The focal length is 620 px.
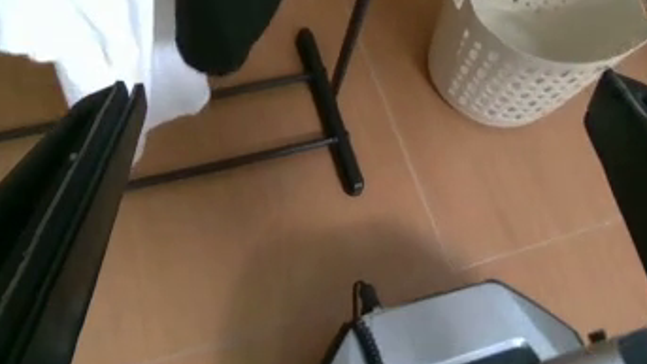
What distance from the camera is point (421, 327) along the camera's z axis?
0.972 meters

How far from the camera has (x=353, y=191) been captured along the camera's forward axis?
1.295 meters

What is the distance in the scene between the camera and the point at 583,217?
1.362m

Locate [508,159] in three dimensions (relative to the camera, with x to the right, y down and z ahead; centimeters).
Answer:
(42.2, -5.3, 139.6)

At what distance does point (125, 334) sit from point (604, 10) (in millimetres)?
1196

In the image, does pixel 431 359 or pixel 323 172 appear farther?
pixel 323 172

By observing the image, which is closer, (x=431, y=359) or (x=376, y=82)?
(x=431, y=359)

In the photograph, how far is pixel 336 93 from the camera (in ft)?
4.279

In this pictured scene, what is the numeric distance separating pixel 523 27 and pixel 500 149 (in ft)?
1.122

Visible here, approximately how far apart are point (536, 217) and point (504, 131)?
0.707 feet

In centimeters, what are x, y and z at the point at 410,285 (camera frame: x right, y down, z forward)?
(17.4, 20.6, 125.0)

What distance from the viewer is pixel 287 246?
4.090ft

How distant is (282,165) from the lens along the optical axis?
1.311 metres

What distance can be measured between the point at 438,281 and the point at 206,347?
47.2 cm

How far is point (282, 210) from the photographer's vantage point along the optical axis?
1274mm

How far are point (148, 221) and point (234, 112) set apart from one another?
0.301 m

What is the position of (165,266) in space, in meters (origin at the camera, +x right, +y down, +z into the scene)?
(-0.305, 0.162, 1.197)

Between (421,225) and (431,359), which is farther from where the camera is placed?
(421,225)

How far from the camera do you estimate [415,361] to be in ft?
3.127

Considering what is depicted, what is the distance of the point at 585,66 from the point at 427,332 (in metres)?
0.580

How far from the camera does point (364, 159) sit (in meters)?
1.346
